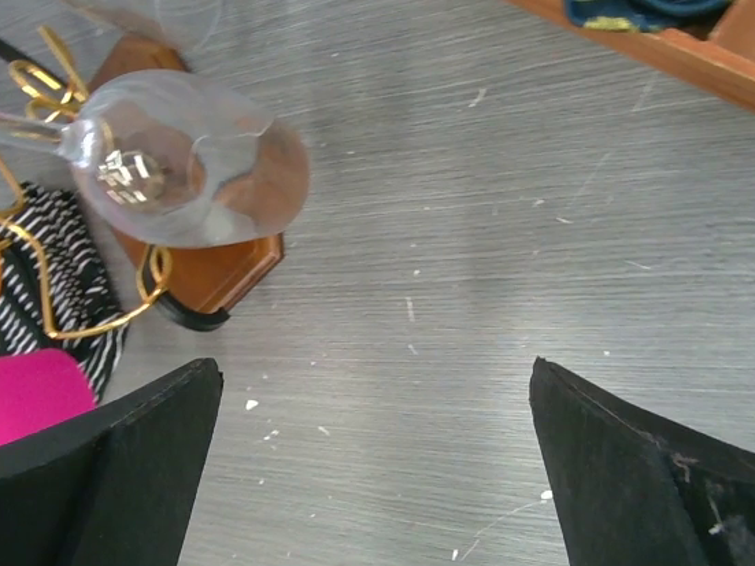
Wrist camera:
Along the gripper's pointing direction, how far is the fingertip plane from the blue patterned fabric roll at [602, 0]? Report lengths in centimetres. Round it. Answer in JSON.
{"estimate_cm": 18}
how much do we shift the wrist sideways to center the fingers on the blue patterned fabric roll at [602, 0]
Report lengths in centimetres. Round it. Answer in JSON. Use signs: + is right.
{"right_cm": 10}
